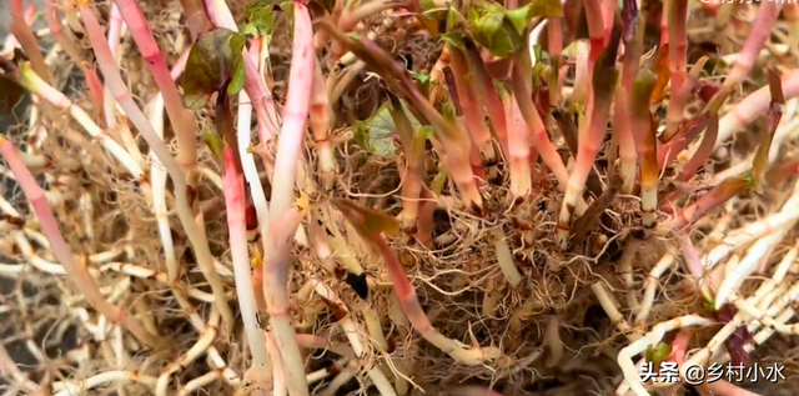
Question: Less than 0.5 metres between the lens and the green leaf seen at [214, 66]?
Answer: yes

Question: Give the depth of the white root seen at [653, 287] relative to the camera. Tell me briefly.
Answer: The camera is 0.269 metres from the white root seen at [653, 287].

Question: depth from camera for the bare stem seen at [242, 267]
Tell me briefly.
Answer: I'd estimate 0.243 metres.

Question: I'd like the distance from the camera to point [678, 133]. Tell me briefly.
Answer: Maybe 0.258 metres.

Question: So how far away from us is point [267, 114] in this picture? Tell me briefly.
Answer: Approximately 0.250 metres.

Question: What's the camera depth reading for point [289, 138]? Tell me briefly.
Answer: Looks like 0.229 metres.

